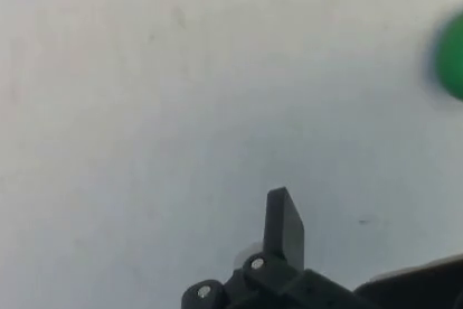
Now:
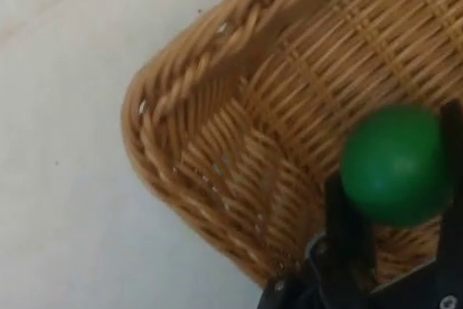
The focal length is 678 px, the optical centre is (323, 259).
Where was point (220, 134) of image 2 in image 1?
out of view
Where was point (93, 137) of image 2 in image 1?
out of view
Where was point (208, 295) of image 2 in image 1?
out of view
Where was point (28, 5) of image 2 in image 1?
out of view
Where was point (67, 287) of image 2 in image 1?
out of view
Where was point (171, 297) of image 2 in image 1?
out of view
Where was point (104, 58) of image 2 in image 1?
out of view
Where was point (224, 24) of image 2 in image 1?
out of view
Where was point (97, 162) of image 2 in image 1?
out of view
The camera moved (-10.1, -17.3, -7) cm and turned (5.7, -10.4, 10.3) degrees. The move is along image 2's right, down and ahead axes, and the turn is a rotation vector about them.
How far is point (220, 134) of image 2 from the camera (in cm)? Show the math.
Match in image 1: out of view, so can't triangulate
Depth by eye ≈ 27.1 cm
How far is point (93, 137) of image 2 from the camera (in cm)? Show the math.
Match in image 1: out of view, so can't triangulate
Depth by eye ≈ 30.7 cm
